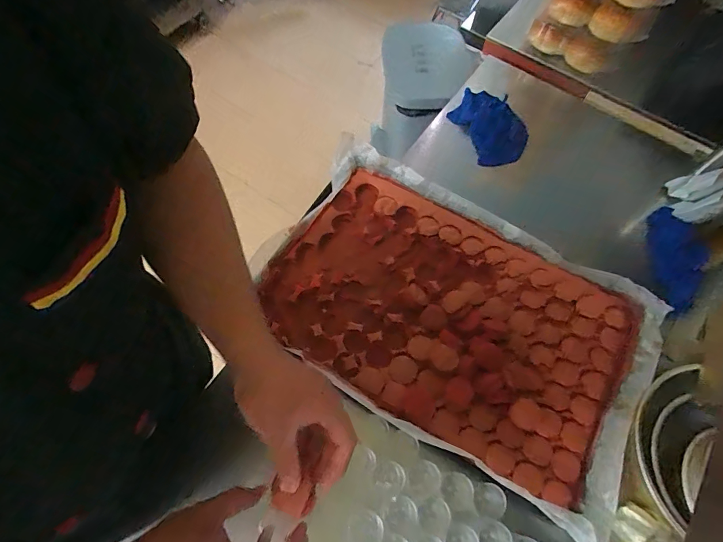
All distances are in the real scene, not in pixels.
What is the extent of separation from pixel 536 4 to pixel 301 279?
2.643 feet

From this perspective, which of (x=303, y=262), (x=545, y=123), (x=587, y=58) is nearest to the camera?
(x=303, y=262)

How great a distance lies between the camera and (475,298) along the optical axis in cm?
69.2

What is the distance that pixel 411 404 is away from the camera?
2.013 feet

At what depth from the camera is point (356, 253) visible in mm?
727

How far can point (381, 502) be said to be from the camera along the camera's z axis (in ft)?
1.844

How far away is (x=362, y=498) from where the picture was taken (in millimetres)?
569

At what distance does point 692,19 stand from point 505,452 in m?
1.073

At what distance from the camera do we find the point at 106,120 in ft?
1.310

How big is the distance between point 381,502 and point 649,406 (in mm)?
433

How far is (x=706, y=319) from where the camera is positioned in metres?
0.645

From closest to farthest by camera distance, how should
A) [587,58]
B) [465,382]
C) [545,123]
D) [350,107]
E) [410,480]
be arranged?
[410,480], [465,382], [587,58], [545,123], [350,107]

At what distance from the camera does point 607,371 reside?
25.36 inches

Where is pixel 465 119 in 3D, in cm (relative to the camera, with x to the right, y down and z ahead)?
(22.8, -33.0, 89.7)

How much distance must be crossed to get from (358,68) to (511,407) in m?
1.697

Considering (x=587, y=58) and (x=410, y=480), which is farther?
(x=587, y=58)

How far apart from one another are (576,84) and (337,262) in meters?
0.724

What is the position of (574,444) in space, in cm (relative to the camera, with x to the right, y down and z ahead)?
(31.2, 25.5, 60.1)

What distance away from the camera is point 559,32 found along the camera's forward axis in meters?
0.898

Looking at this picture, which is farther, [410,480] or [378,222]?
[378,222]

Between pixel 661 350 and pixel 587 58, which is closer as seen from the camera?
pixel 661 350

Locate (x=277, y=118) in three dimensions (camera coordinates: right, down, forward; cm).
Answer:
(-38.7, -70.4, 189.6)

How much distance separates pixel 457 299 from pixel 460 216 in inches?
6.37
